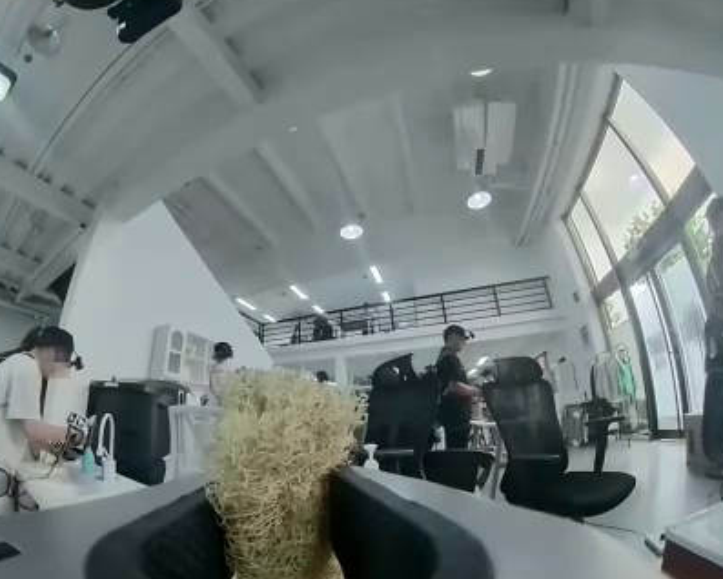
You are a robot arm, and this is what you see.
> From the camera's point of view, is pixel (130, 297) or pixel (81, 412) farther away? Answer in a sentence.
My answer is pixel (130, 297).
> From the camera's point of view, is pixel (126, 454) or pixel (317, 397) farther away? Answer in a sentence.
My answer is pixel (126, 454).
> From the camera's point of view, is pixel (152, 341) or pixel (237, 532) farther away? Answer in a sentence.
My answer is pixel (152, 341).
> What's the camera depth reading for pixel (478, 488)? Answer in a sentence.
It's roughly 117.4 cm from the lens.
> How far apart are pixel (478, 488) and pixel (237, 532) in real space, point to point? Tell me briefly.
About 157.3 cm apart.
